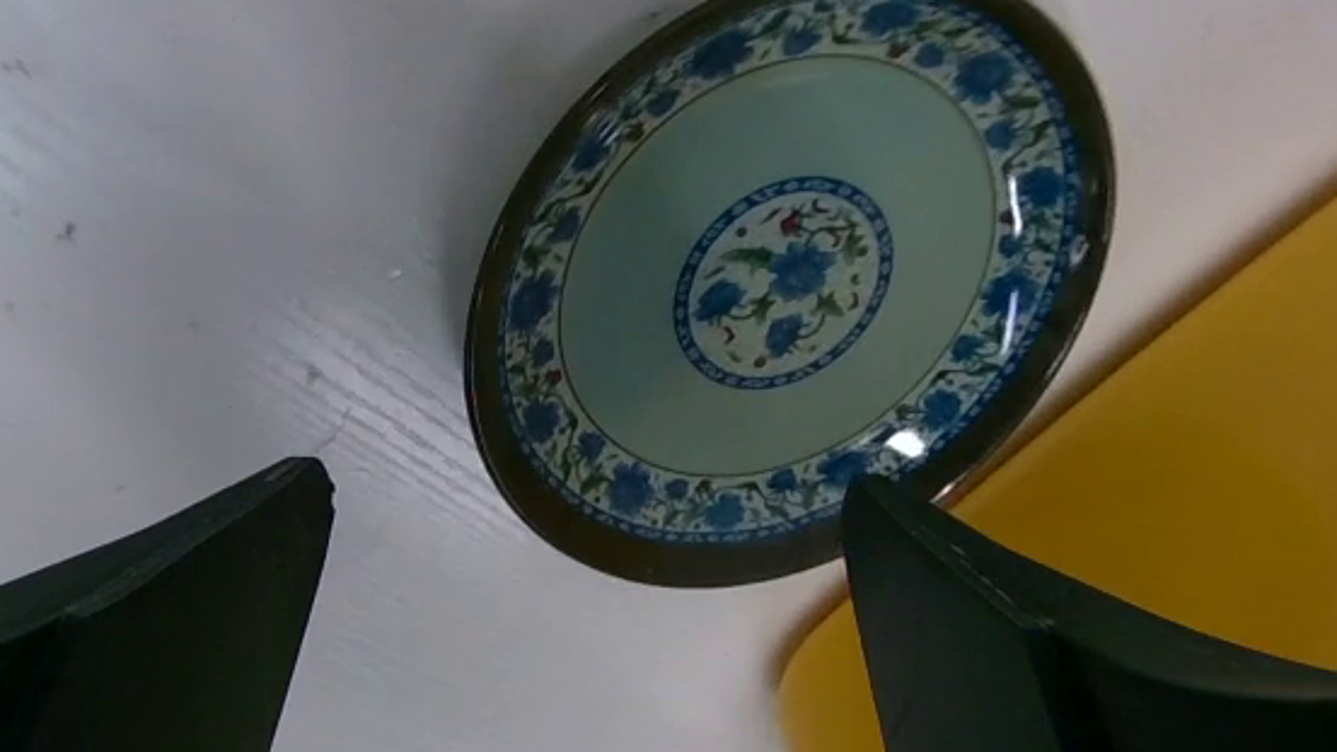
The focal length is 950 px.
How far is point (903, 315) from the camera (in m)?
0.23
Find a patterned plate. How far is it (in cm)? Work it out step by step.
Location: (794, 262)
Edges: (525, 519), (1051, 26)
Span in pixels = √((1051 − 525)² + (519 − 26)²) = 721 px
Physical span ≈ 14.6 cm
Distance from the camera = focal length × physical span ÷ span in pixels = 950 × 14.6 ÷ 721 = 19.2 cm
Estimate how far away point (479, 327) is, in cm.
18.0
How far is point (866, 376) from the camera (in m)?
0.24
